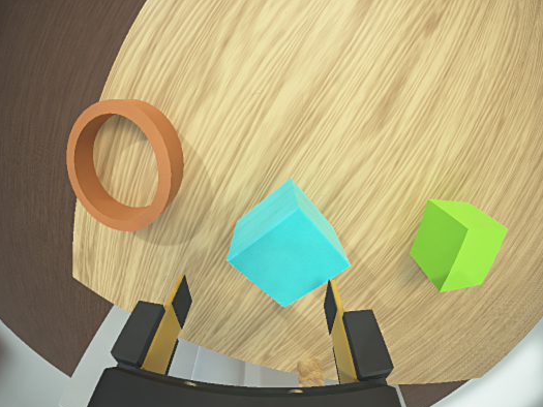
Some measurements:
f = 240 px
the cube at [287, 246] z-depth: 5.0in
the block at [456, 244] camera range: 5.2in
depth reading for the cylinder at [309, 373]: 9.1in
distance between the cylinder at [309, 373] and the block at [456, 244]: 8.5in
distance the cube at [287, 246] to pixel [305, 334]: 6.3in
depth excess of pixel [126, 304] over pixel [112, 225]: 2.6in
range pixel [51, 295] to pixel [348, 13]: 93.8in
